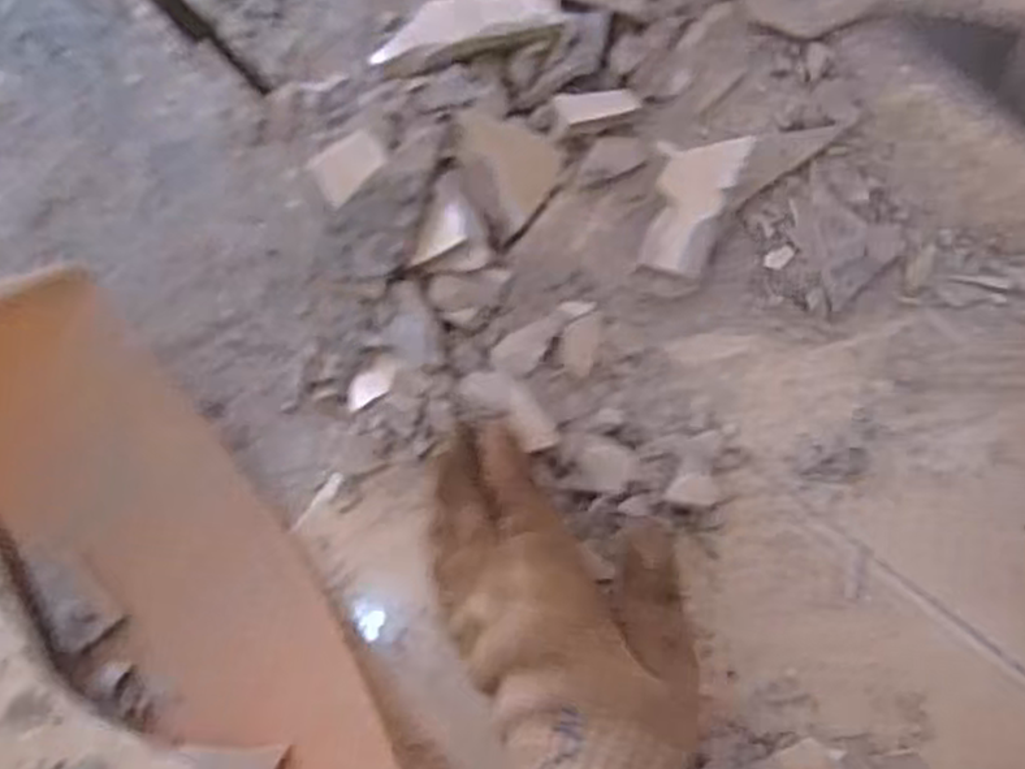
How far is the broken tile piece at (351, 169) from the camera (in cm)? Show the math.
Endpoints: (317, 189), (380, 138)
True size ~ 4.2 cm
Size in pixels = sqrt((380 - 317)**2 + (189 - 138)**2) = 81 px
Focal length ~ 1010 px
Distance = focal length * true size / size in pixels = 1010 * 4.2 / 81 = 52.4 cm
